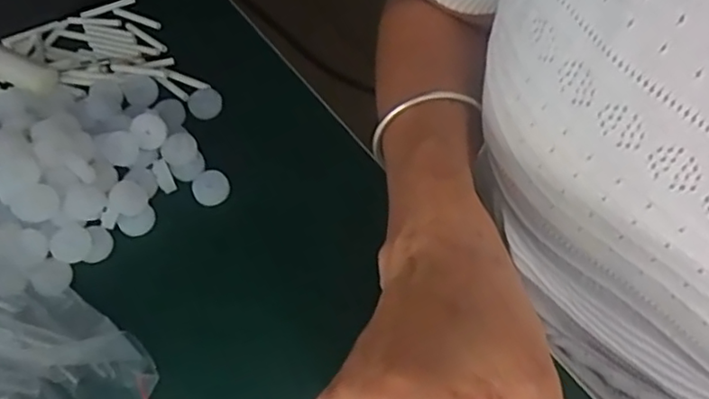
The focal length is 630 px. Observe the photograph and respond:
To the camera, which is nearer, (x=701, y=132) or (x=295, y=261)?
(x=701, y=132)

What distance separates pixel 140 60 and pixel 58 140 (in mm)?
98

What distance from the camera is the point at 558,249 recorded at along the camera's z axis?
0.930ft

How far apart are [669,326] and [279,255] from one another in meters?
0.284

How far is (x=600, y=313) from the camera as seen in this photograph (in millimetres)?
298

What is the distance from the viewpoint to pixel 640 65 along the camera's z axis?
0.722 feet

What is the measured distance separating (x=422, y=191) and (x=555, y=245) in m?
0.069

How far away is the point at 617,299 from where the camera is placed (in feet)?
0.912

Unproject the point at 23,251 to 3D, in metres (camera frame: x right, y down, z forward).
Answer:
(-0.187, 0.029, 0.358)

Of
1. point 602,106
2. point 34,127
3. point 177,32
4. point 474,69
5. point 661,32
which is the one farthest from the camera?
point 177,32

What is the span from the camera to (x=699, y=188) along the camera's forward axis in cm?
22.5

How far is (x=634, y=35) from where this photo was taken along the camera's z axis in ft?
0.710

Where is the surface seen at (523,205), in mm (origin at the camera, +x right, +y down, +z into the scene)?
(77, 3, 287)

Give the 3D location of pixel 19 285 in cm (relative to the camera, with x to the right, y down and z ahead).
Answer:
(-18.4, 4.7, 34.8)

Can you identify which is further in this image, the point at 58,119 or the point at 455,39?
the point at 58,119

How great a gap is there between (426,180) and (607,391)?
7.48 inches

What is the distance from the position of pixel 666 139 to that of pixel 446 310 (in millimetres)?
101

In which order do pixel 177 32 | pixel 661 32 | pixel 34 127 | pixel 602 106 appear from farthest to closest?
pixel 177 32
pixel 34 127
pixel 602 106
pixel 661 32

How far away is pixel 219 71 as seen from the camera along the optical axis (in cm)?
48.7

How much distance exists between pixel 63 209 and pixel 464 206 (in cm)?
23.2

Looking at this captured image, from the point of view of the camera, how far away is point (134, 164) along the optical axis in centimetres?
38.1

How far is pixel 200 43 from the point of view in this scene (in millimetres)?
478
